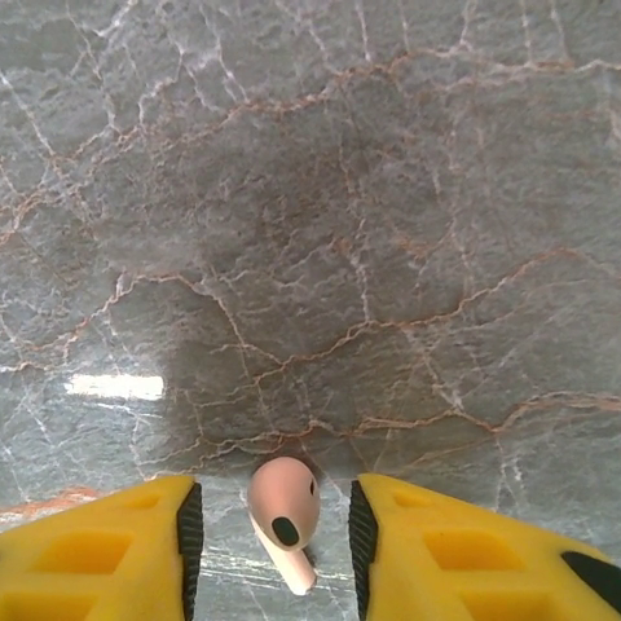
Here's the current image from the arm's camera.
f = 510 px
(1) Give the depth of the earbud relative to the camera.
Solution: 0.092 m.
